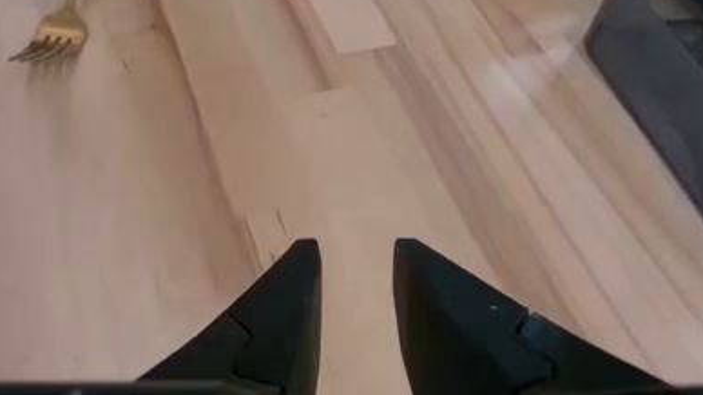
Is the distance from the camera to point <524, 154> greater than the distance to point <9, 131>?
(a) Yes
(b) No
a
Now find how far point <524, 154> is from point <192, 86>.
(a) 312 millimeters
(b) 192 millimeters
b
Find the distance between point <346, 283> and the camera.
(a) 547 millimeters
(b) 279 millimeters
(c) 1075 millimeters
b
